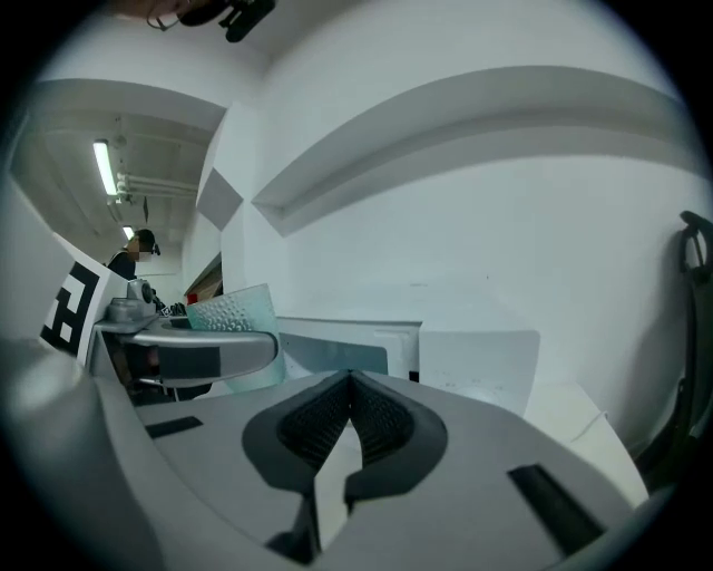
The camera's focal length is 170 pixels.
For this image, is the camera closer to point (326, 319) or not, when compared with point (429, 162)?
yes
Does point (205, 235) sit beyond the 550 millimetres mark from the camera?
yes
Depth of point (456, 197) from the viewer? In mm, please. Use a full sentence.
From the lens, point (456, 197) is about 361 millimetres away.
does point (347, 203) sit closer to the lens than point (457, 346) does
no
So how far away from us is point (441, 147) in this picture? In mm, please. Use a full sentence.
Along the camera's viewing axis, point (441, 147) is 357 millimetres out.
What's the straight distance from point (326, 319) over to point (457, 346)? In mm, please. Use a full sentence.
The estimated distance from point (457, 346) to point (326, 319) is 161 millimetres.
need distance point (456, 197) to point (429, 162)
In mm, please. Use a full sentence.
Measured point to point, point (456, 197) and point (429, 162) are 131 millimetres apart.
